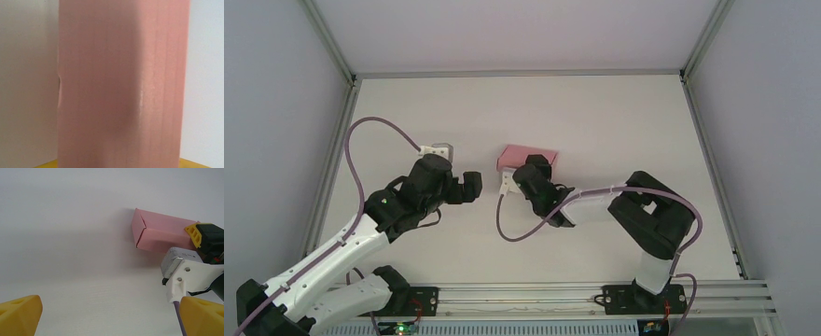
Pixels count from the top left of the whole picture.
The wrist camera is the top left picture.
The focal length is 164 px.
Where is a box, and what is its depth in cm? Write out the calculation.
Pixel: (119, 89)
Edge pixels: (59, 96), (183, 98)
Size in pixels = √((183 − 59)² + (98 − 96)²) = 124 px
Physical size ≈ 4.0 cm
Depth = focal length × physical size ÷ size in pixels = 164 × 4.0 ÷ 124 = 5.3 cm
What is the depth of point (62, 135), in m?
0.051
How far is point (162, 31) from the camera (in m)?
0.051
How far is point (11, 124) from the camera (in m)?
0.095
